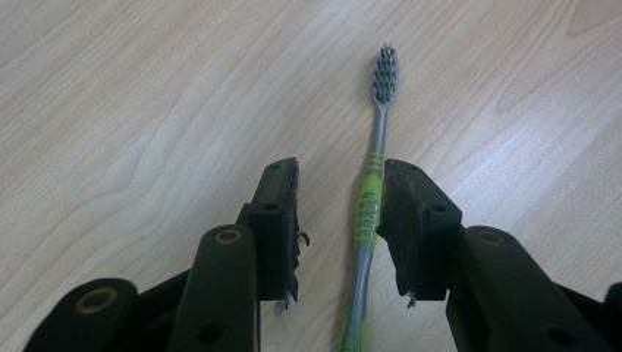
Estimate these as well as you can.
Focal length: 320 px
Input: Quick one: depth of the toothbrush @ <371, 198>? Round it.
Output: approximately 6 inches
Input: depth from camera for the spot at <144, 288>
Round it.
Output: approximately 7 inches
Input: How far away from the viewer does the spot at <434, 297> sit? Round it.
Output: approximately 3 inches
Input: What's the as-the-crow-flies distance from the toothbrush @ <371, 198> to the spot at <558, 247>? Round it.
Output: approximately 4 inches
